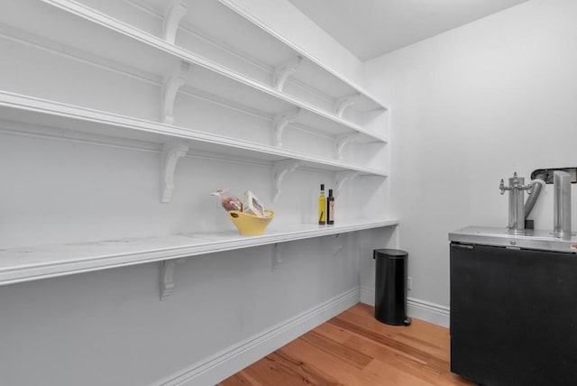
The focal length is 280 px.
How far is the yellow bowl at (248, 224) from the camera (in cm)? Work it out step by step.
Edges: (228, 214), (274, 213)
Actual span ≈ 22.5 cm
Apparent span = √((274 - 228)² + (214 - 213)²) = 46 px
Depth = focal length · actual span / apparent span = 280 · 22.5 / 46 = 137.0 cm
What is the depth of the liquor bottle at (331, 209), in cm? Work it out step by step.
Edges: (330, 188), (330, 224)
Actual span ≈ 25.8 cm
Apparent span = 224 - 188 = 36 px
Depth = focal length · actual span / apparent span = 280 · 25.8 / 36 = 200.7 cm
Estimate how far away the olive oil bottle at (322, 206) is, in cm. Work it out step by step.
Edges: (322, 183), (322, 224)
Actual span ≈ 29.4 cm
Apparent span = 224 - 183 = 41 px
Depth = focal length · actual span / apparent span = 280 · 29.4 / 41 = 200.8 cm
